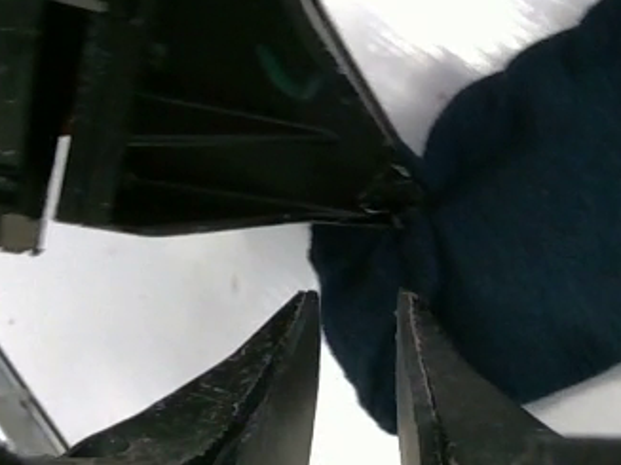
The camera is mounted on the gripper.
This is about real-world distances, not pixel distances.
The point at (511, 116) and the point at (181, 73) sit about 8 centimetres from each other.
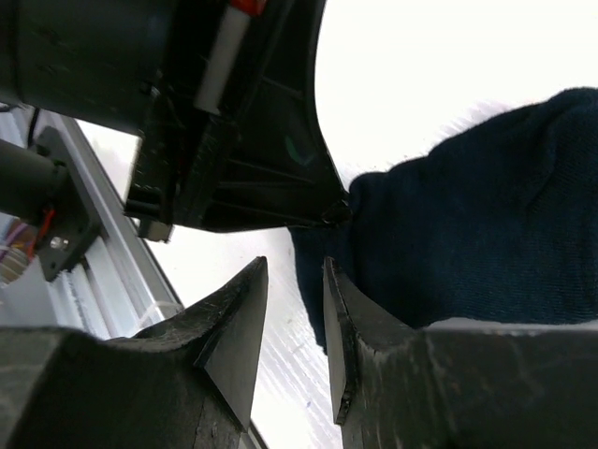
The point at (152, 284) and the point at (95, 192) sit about 13 centimetres from each other.
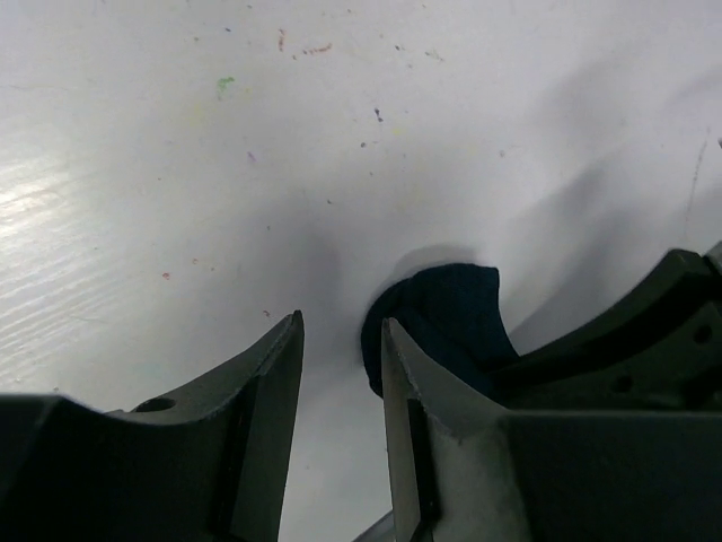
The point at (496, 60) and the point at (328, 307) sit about 16 centimetres from each other.
